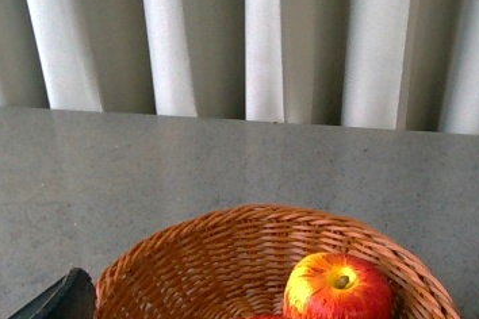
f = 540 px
Query: How far does the hand need to go straight ahead to be even with the red apple @ (337,292)?
Result: 178 mm
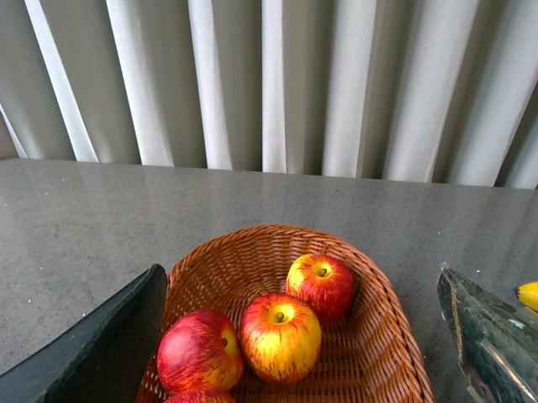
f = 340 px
Query: How far does the hand need to go straight ahead to be even with the red apple @ (198,354)?
Result: 84 mm
